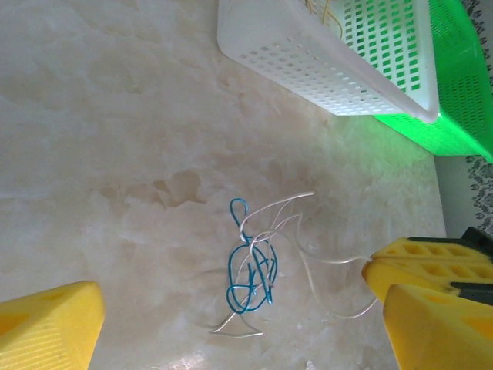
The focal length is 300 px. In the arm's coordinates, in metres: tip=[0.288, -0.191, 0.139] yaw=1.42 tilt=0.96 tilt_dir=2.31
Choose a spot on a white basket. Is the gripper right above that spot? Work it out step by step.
White basket: pixel (362, 75)
Where the gripper would land: (105, 278)
Offset right in the picture ≈ 0.130 m
Offset up in the picture ≈ 0.145 m
Picture right, in the arm's axes = (cos(yaw), sin(yaw)) = (cos(1.42), sin(1.42)) = (0.150, 0.989)
Picture up, in the arm's axes = (-sin(yaw), cos(yaw)) = (-0.989, 0.150)
Move = offset right · picture right + offset up · picture up = 0.130 · (0.150, 0.989) + 0.145 · (-0.989, 0.150) = (-0.124, 0.150) m
Goal = tip + move = (0.288, -0.191) + (-0.124, 0.150) = (0.164, -0.041) m
Length of the move = √((-0.124)² + 0.150²) = 0.195 m
Lined up (within 0.02 m)? 0.195 ≥ 0.02, so no
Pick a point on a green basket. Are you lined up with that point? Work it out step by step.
Green basket: pixel (461, 131)
Where the gripper would land: (105, 278)
Offset right in the picture ≈ 0.407 m
Offset up in the picture ≈ 0.185 m
Picture right, in the arm's axes = (cos(yaw), sin(yaw)) = (cos(1.42), sin(1.42)) = (0.150, 0.989)
Picture up, in the arm's axes = (-sin(yaw), cos(yaw)) = (-0.989, 0.150)
Move = offset right · picture right + offset up · picture up = 0.407 · (0.150, 0.989) + 0.185 · (-0.989, 0.150) = (-0.122, 0.430) m
Goal = tip + move = (0.288, -0.191) + (-0.122, 0.430) = (0.166, 0.239) m
Length of the move = √((-0.122)² + 0.430²) = 0.447 m
Lined up (within 0.02 m)? 0.447 ≥ 0.02, so no
